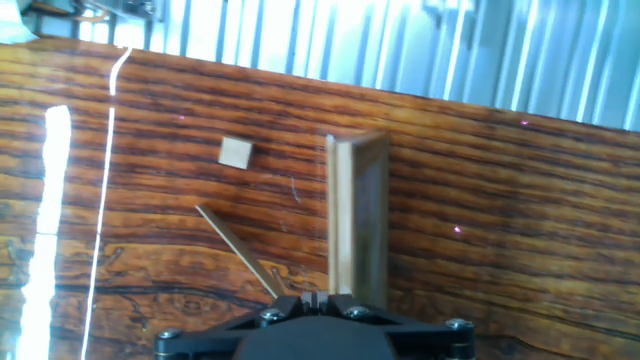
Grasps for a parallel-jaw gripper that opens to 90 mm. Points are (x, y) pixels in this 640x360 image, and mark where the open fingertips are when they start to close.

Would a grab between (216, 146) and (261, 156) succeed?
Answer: Yes

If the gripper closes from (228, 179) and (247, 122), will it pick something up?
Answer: Yes

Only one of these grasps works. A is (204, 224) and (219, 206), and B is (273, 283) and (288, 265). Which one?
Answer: A

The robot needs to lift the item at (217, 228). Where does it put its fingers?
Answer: [[225, 246], [243, 229]]

